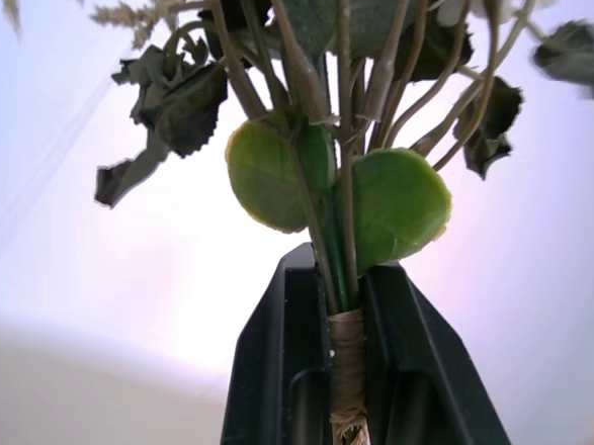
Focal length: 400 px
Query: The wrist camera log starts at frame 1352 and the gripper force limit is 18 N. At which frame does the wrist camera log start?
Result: Frame 1352
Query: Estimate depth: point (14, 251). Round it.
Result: 0.45 metres
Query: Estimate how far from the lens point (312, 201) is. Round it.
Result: 0.07 metres
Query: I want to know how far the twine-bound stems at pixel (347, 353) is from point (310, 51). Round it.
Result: 0.06 metres
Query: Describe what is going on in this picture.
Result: A bunch of plant stems with leaves is held upright between two dark gripper fingers. The stems are wrapped together near the bottom, and a bright, pale background fills the rest of the view.
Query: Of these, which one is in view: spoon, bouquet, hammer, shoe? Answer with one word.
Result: Bouquet
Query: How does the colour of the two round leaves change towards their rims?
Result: They are green in the middle with a paler, yellowish edge.
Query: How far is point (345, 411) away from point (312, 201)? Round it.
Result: 0.04 metres
